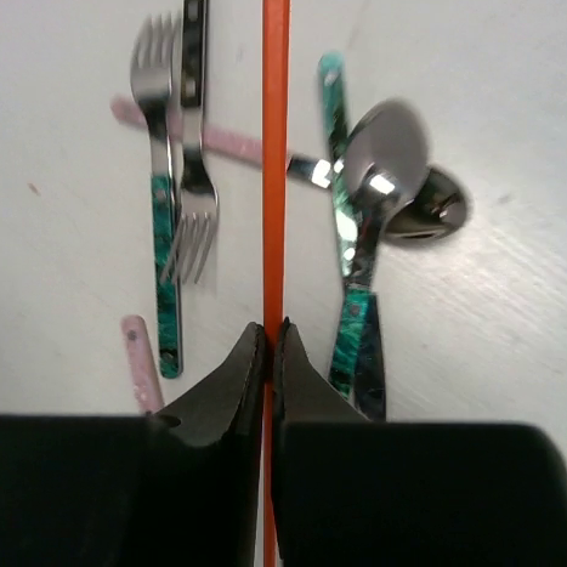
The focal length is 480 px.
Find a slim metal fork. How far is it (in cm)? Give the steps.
Pixel: (152, 56)
Edge pixels: (152, 20), (159, 369)
Span in pixels = sqrt((159 - 152)^2 + (369 - 20)^2) = 349 px
True span: about 20.8 cm
Distance = focal length * true span / span in pixels = 480 * 20.8 / 349 = 28.6 cm
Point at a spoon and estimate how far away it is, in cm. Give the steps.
Pixel: (384, 159)
Edge pixels: (352, 391), (393, 99)
Span in pixels = sqrt((393 - 352)^2 + (391 - 99)^2) = 295 px
True span: about 15.3 cm
Distance = focal length * true span / span in pixels = 480 * 15.3 / 295 = 24.9 cm
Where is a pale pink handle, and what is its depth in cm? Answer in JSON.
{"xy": [132, 324], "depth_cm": 27.2}
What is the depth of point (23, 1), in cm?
30.2
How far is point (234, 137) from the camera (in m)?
0.261
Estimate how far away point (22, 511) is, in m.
0.030
